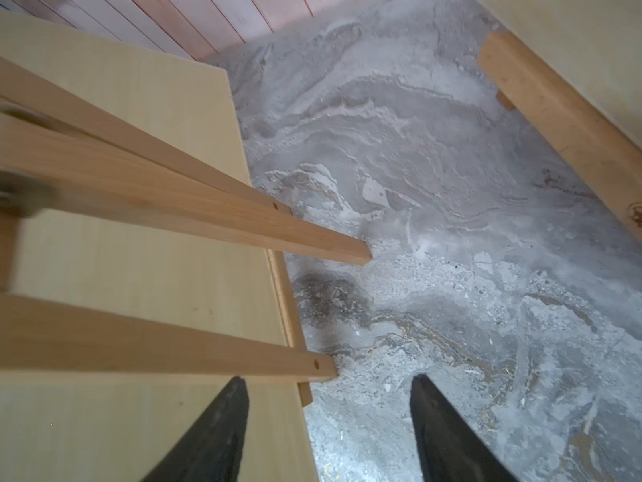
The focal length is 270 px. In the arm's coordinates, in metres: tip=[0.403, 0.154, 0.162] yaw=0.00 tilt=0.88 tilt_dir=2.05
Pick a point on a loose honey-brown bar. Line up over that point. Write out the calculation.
Loose honey-brown bar: pixel (586, 167)
Going straight down, the gripper lands at: (419, 355)
Offset right in the image ~ 0.110 m
Offset up in the image ~ 0.101 m
Image right, in the arm's axes = (cos(yaw), sin(yaw)) = (cos(0.00), sin(0.00)) = (1.000, 0.000)
Image up, in the arm's axes = (-sin(yaw), cos(yaw)) = (0.000, 1.000)
Move = offset right * image right + offset up * image up = 0.110 * (1.000, 0.000) + 0.101 * (0.000, 1.000) = (0.110, 0.101) m
Target = tip + move = (0.403, 0.154) + (0.110, 0.101) = (0.513, 0.255) m
Length of the move = sqrt(0.110**2 + 0.101**2) = 0.149 m
Lined up to begin with (within 0.02 m)? 0.149 >= 0.02, so no
